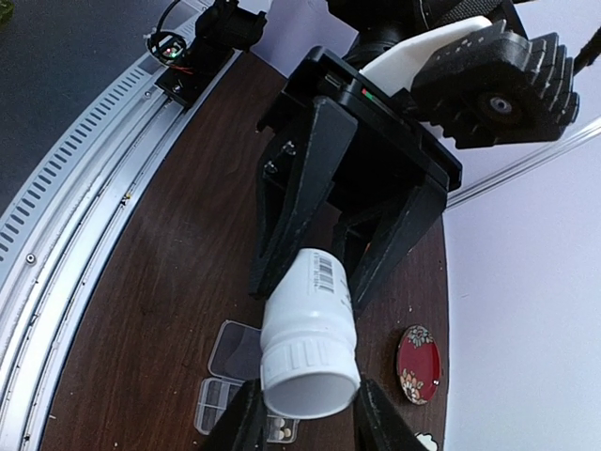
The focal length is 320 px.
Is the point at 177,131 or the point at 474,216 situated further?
the point at 474,216

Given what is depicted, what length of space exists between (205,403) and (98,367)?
121 millimetres

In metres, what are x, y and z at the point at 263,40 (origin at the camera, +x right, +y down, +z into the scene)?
(-0.093, -0.405, 0.626)

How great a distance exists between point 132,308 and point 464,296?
74.4 centimetres

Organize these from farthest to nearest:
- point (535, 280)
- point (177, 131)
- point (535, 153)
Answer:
point (535, 153) → point (535, 280) → point (177, 131)

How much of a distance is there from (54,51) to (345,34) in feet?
1.79

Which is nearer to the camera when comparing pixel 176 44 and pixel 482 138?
pixel 482 138

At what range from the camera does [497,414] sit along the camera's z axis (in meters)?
0.51

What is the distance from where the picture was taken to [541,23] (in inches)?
17.51

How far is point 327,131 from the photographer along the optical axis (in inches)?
4.59

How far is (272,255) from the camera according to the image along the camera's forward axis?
114 mm

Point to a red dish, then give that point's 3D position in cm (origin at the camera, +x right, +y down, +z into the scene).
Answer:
(419, 364), at (22.3, 27.5, 55.4)

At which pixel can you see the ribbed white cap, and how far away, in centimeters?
[310, 371], 7.9 centimeters

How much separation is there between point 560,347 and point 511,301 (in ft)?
0.56

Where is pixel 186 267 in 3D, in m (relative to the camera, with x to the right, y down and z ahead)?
(-0.139, 0.052, 0.353)

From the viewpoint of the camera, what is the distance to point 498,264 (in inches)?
27.65

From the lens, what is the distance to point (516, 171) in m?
0.77

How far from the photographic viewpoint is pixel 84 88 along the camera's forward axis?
12.88 inches

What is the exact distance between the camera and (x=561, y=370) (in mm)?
452
